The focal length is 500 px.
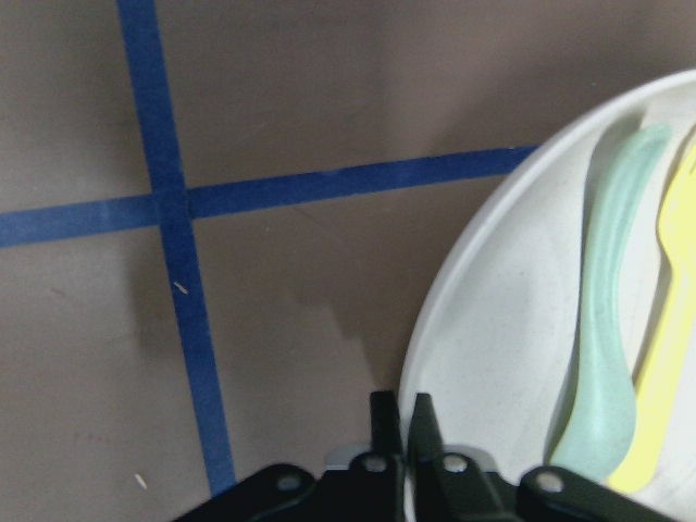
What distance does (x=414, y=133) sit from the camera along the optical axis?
0.185 metres

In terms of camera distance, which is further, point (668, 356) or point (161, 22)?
point (668, 356)

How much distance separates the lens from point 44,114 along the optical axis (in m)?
0.145

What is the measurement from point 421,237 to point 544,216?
0.170 ft

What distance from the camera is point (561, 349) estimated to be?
17.7 cm

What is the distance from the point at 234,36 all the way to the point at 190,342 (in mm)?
103

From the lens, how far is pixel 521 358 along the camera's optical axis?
17.3 centimetres

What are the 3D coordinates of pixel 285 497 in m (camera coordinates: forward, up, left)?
(0.102, -0.047, 0.013)

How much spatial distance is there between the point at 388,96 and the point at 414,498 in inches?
5.07

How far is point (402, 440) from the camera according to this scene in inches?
5.30

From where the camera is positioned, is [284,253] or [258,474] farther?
[284,253]

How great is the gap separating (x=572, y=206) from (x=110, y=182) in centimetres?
14.5

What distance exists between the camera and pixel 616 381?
18.5cm

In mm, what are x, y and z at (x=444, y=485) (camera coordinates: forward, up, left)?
(106, -47, -20)

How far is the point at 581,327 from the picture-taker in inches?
6.94

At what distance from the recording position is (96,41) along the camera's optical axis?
0.476ft

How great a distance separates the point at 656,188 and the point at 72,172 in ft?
0.617

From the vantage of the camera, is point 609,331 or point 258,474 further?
point 609,331

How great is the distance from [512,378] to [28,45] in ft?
0.592

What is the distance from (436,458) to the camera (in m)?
0.118

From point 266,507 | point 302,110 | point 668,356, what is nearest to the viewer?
point 266,507

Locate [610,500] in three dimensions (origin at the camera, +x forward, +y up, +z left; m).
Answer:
(0.100, -0.047, -0.052)

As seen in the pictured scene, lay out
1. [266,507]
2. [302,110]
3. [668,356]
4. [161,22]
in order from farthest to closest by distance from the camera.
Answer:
[668,356], [302,110], [161,22], [266,507]
